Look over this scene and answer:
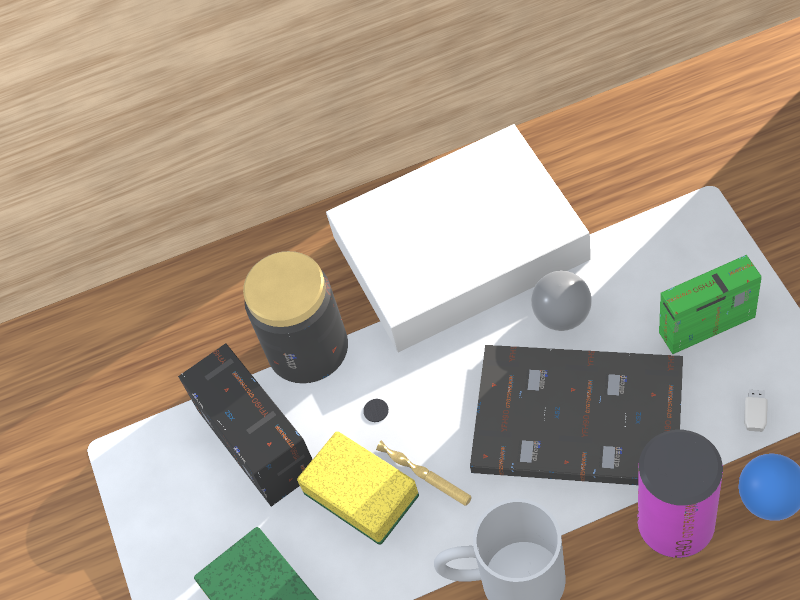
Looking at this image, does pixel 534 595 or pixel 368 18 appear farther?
pixel 368 18

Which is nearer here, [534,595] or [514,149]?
[534,595]

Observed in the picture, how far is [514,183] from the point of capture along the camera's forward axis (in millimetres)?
1363

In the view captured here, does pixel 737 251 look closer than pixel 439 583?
No

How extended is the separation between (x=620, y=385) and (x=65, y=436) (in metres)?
0.532

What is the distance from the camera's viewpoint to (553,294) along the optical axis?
128.3cm

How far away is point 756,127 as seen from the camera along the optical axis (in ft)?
4.653

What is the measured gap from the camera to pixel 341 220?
136.8 centimetres

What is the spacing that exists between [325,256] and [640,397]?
0.355 meters

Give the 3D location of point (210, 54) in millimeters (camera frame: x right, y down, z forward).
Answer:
(-196, -254, 1438)

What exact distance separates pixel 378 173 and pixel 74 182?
374 mm

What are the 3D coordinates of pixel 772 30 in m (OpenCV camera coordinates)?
(0.398, -0.288, 1.482)

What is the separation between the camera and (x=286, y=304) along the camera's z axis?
1.238 metres

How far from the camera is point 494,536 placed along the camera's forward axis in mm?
1183

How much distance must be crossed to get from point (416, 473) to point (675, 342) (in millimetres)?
267

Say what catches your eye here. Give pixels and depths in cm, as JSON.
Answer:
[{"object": "can", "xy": [678, 492], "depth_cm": 109.4}, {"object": "book", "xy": [572, 412], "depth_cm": 126.2}]

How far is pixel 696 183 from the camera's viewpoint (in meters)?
1.392

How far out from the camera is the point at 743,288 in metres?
1.246
